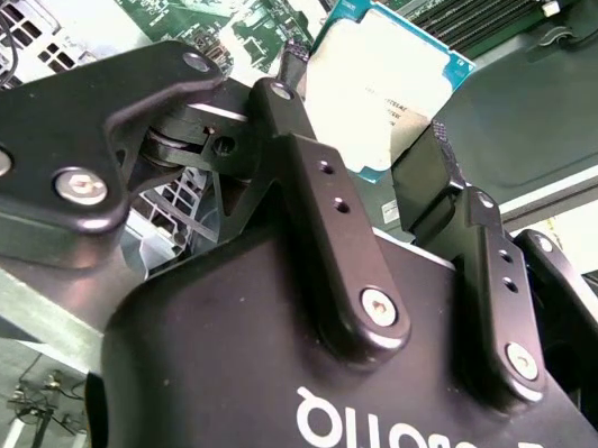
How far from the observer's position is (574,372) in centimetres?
10.4

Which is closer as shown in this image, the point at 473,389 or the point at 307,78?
the point at 473,389

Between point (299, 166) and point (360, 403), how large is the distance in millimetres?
46

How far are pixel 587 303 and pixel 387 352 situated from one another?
0.238 feet

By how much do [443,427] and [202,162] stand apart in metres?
0.089

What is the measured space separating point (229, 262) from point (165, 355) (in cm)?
2.0

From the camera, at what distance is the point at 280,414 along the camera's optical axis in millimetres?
60

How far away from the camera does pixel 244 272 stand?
7.4 cm

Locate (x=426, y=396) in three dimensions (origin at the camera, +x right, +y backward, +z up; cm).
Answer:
(2.1, -7.2, -2.8)

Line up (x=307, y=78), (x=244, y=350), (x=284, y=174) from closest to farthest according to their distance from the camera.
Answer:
(x=244, y=350), (x=284, y=174), (x=307, y=78)

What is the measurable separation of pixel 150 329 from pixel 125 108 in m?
0.046

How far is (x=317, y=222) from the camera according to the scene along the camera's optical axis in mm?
80

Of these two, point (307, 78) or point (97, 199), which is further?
point (307, 78)

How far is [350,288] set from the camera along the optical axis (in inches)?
2.82

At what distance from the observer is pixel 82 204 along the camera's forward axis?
0.223 feet

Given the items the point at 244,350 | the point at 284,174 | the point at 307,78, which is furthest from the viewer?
the point at 307,78

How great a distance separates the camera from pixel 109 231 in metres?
0.069

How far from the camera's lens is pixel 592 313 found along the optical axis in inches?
4.20

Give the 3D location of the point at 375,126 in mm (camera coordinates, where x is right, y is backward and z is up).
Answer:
(25, -146, 32)

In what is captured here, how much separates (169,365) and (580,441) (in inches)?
3.00

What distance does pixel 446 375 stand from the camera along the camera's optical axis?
0.077 meters

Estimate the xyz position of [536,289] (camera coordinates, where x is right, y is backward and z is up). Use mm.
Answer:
(65, -120, -18)
